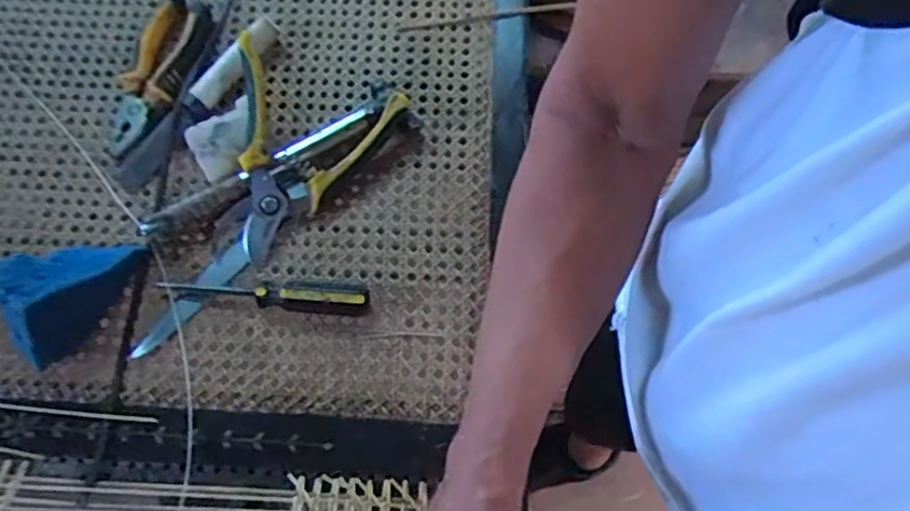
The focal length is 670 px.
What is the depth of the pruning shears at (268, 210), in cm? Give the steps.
Opposite edges: (245, 36), (187, 323)
Actual size parallel to the image plane ≈ 23.7 cm
Apparent size = √((245 − 187)² + (323 − 36)²) = 293 px
Depth = focal length × actual size ÷ apparent size = 670 × 23.7 ÷ 293 = 54.2 cm
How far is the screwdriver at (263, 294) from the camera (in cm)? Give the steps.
Opposite edges: (157, 286), (370, 301)
Actual size parallel to the image plane ≈ 16.7 cm
Apparent size = √((370 − 157)² + (301 − 286)²) = 214 px
Depth = focal length × actual size ÷ apparent size = 670 × 16.7 ÷ 214 = 52.3 cm
